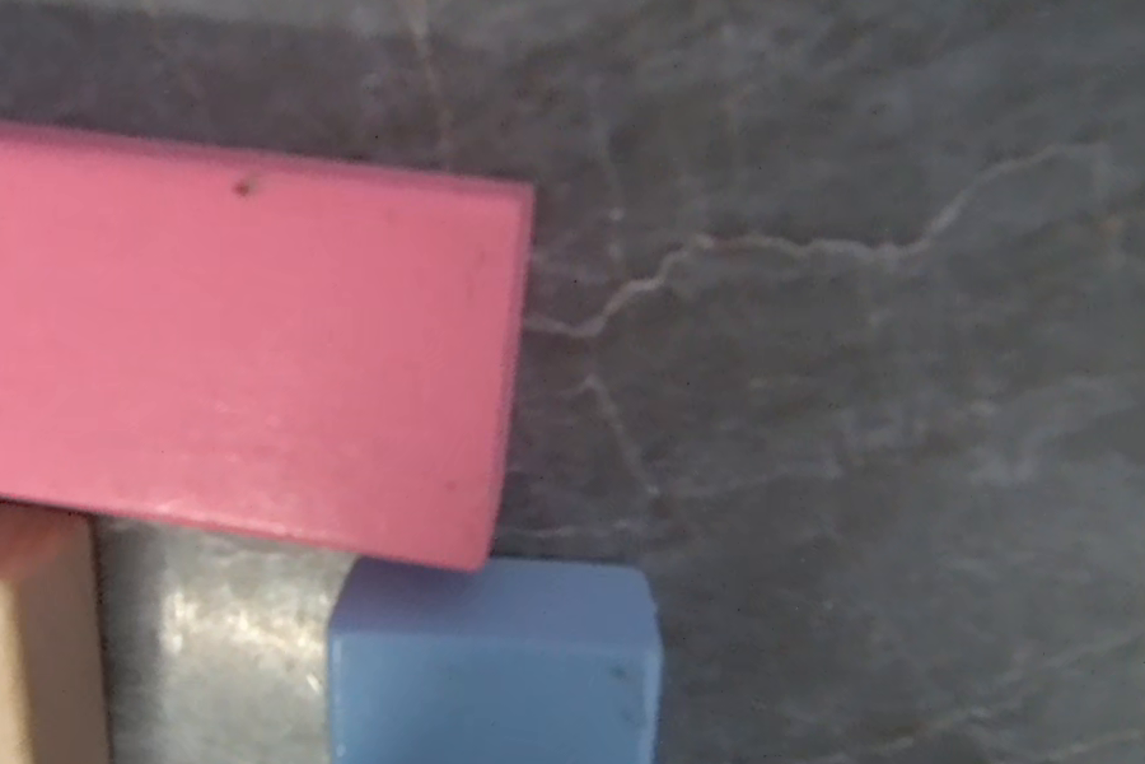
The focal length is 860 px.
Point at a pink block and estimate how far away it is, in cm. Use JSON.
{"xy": [112, 325], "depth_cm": 6.8}
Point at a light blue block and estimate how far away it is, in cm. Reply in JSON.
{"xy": [494, 675], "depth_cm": 7.4}
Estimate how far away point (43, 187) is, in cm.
6.6
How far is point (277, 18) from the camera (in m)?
0.074
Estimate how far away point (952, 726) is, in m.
0.086
